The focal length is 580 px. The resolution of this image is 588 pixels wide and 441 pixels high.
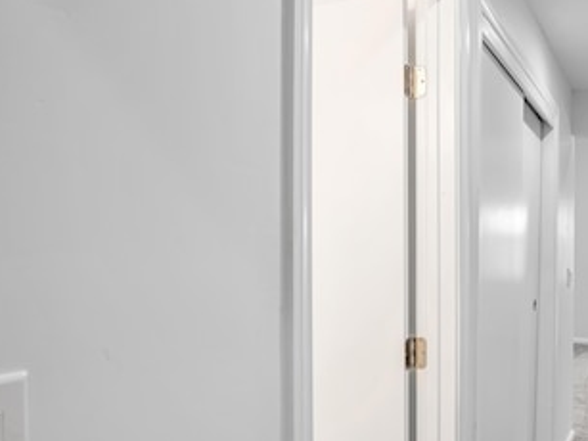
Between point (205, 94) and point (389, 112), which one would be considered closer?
point (205, 94)

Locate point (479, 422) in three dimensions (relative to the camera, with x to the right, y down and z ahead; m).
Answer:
(0.64, 0.70, 1.88)

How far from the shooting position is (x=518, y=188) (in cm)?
240

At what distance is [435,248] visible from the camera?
5.09 feet

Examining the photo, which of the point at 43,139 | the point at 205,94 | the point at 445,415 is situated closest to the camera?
the point at 43,139

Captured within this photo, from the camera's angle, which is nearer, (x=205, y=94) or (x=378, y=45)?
(x=205, y=94)

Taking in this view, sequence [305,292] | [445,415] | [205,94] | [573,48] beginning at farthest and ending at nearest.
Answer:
[573,48] > [445,415] > [305,292] > [205,94]

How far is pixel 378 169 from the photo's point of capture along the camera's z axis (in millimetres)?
1615

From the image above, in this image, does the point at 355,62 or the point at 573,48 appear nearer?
the point at 355,62

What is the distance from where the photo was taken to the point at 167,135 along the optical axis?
74cm

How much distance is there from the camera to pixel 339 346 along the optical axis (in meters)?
1.66

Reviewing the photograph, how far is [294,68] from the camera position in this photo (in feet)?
3.09

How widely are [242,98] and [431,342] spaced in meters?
0.97

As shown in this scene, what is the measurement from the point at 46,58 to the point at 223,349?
0.39 meters

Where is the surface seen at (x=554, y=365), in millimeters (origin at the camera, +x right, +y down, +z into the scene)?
(1545, 861, 3171)

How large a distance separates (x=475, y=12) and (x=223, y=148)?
47.2 inches

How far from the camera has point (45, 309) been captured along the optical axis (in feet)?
2.01

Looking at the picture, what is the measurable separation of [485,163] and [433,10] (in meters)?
0.57

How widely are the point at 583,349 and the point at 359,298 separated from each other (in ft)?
20.6

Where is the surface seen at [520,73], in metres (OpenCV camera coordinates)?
(0.94, -0.61, 2.31)

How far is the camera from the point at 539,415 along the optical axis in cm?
290

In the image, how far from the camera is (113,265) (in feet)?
2.21

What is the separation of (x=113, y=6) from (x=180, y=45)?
0.10m
